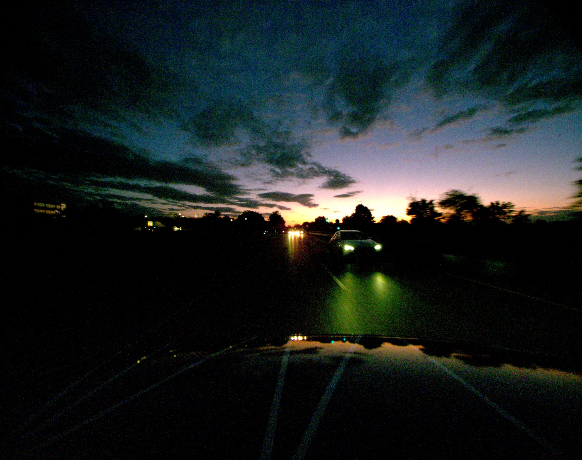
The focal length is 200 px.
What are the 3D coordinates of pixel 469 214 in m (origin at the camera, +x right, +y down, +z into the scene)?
(22.16, -2.18, 25.53)

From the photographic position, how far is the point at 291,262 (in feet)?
34.9

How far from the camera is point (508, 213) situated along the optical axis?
74677 millimetres

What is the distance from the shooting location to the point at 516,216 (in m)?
71.8

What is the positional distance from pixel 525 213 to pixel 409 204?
71617 millimetres

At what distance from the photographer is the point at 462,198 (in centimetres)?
2565

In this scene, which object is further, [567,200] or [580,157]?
[567,200]

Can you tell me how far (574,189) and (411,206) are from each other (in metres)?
19.9

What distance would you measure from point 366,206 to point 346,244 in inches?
2917

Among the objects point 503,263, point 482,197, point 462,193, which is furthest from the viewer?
point 462,193

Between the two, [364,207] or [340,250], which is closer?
[340,250]

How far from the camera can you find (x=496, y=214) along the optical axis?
75.0 metres

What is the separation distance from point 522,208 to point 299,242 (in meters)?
90.9

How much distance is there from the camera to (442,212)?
31.5 m

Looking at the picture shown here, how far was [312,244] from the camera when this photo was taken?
2180cm

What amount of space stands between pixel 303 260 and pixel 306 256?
1.61 meters

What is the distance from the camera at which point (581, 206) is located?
15.3 metres

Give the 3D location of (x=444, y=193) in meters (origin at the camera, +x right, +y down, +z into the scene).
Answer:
(20.47, -5.18, 27.46)

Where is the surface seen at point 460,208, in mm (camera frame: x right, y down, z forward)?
(21597, -3103, 26172)

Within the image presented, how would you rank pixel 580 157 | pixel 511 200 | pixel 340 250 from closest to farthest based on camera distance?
pixel 340 250, pixel 580 157, pixel 511 200

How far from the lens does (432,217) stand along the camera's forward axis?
3413 centimetres

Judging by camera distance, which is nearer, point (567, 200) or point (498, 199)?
point (567, 200)

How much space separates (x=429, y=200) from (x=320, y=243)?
70.5 feet
